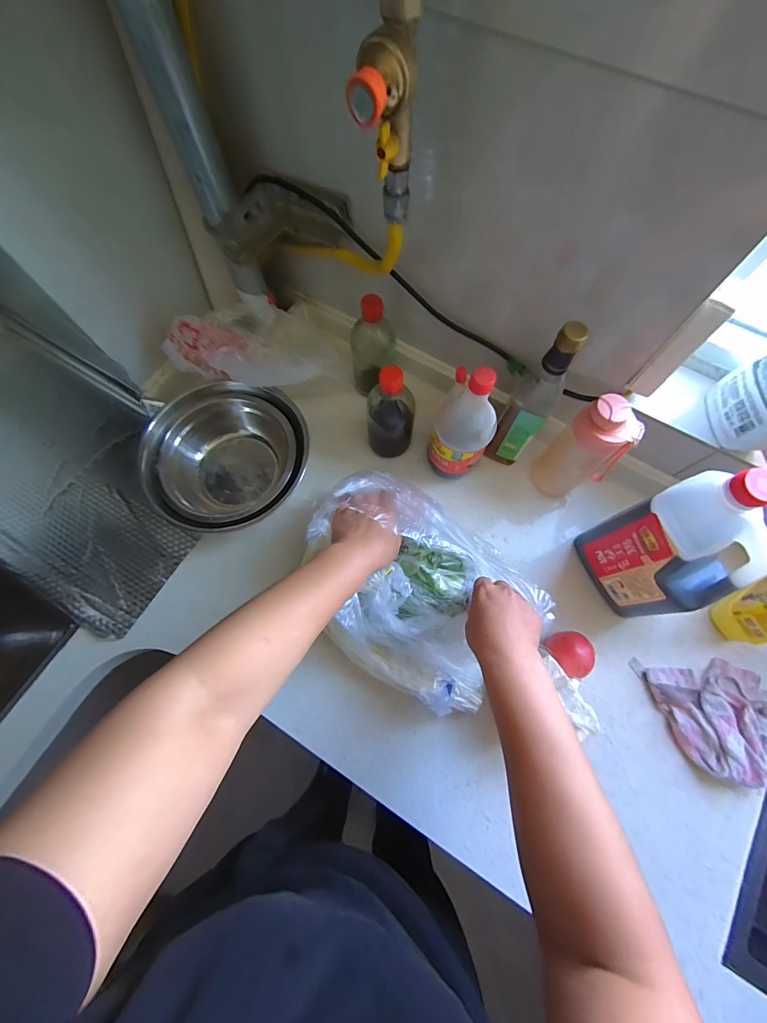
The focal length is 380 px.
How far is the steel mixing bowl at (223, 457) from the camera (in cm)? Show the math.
Opposite edges: (137, 457), (308, 456)
Physical size ~ 27.5 cm
Size in the image = sqrt((308 - 137)**2 + (457 - 456)**2) = 171 px
Depth = focal length * physical size / size in the image = 380 * 27.5 / 171 = 61.1 cm
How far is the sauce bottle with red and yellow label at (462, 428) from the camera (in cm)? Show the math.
Opposite edges: (496, 374), (437, 474)
Physical size ~ 16.0 cm
Size in the image = sqrt((496 - 437)**2 + (474 - 374)**2) = 116 px
Depth = focal length * physical size / size in the image = 380 * 16.0 / 116 = 52.4 cm
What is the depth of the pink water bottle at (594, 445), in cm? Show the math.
Opposite edges: (540, 493), (631, 405)
Physical size ~ 18.2 cm
Size in the image = sqrt((631 - 540)**2 + (493 - 405)**2) = 127 px
Depth = focal length * physical size / size in the image = 380 * 18.2 / 127 = 54.5 cm
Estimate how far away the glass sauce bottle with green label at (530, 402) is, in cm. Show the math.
Opposite edges: (581, 322), (496, 462)
Physical size ~ 23.0 cm
Size in the image = sqrt((581 - 496)**2 + (462 - 322)**2) = 164 px
Depth = focal length * physical size / size in the image = 380 * 23.0 / 164 = 53.3 cm
